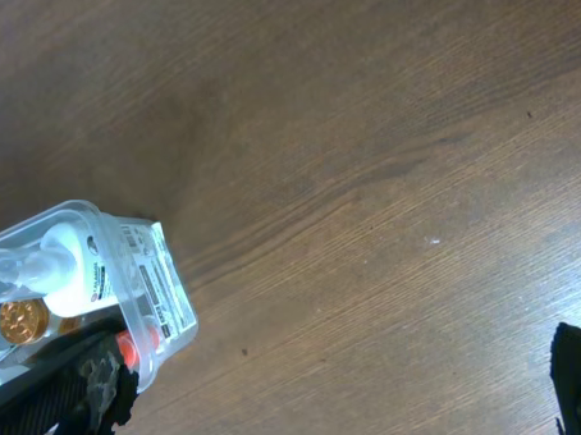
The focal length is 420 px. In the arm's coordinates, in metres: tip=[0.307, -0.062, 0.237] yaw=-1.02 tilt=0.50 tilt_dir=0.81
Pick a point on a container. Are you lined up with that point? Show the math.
Container: at (128, 238)
Where the gripper would land: (362, 263)
Error right in the picture ≈ -0.168 m
Error up in the picture ≈ 0.020 m
Picture right, in the arm's axes = (cos(yaw), sin(yaw)) = (cos(-1.02), sin(-1.02)) = (0.523, -0.852)
Picture up, in the arm's axes = (-sin(yaw), cos(yaw)) = (0.852, 0.523)
Move = error right × picture right + error up × picture up = -0.168 × (0.523, -0.852) + 0.020 × (0.852, 0.523) = (-0.071, 0.154) m
Target = tip + move = (0.307, -0.062) + (-0.071, 0.154) = (0.236, 0.092) m
Length of the move = √((-0.071)² + 0.154²) = 0.170 m
Lined up (within 0.02 m)? 0.170 ≥ 0.02, so no
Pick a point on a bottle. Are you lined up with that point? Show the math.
Bottle: at (55, 273)
Where the gripper would land: (362, 263)
Error right in the picture ≈ -0.185 m
Error up in the picture ≈ 0.000 m
Picture right, in the arm's axes = (cos(yaw), sin(yaw)) = (cos(-1.02), sin(-1.02)) = (0.523, -0.852)
Picture up, in the arm's axes = (-sin(yaw), cos(yaw)) = (0.852, 0.523)
Move = error right × picture right + error up × picture up = -0.185 × (0.523, -0.852) + 0.000 × (0.852, 0.523) = (-0.097, 0.158) m
Target = tip + move = (0.307, -0.062) + (-0.097, 0.158) = (0.210, 0.096) m
Length of the move = √((-0.097)² + 0.158²) = 0.185 m
Lined up (within 0.02 m)? 0.185 ≥ 0.02, so no
